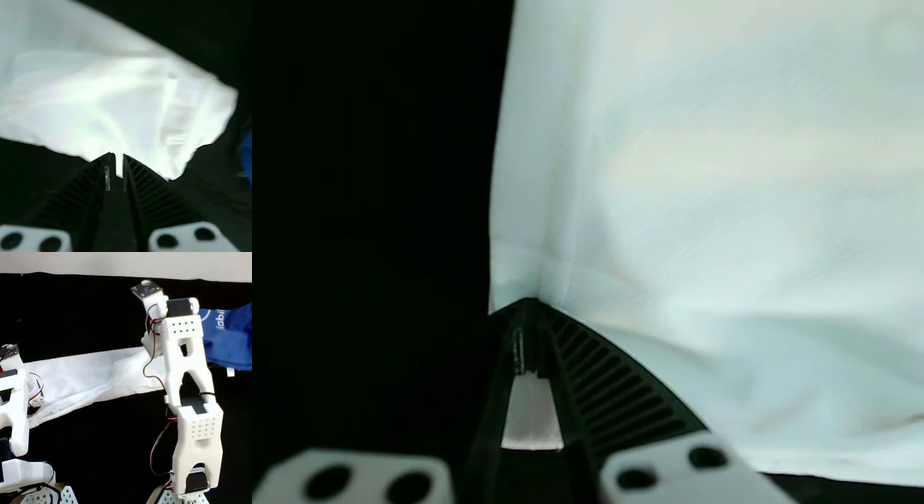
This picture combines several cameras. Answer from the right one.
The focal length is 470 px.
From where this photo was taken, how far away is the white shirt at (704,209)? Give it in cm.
about 14.8 cm
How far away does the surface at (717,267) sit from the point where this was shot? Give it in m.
about 0.156 m
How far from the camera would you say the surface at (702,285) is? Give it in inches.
about 6.2 in
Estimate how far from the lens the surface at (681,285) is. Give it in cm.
about 15.7 cm
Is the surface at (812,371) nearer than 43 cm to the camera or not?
yes
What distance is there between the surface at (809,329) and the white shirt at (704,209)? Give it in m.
about 0.063 m
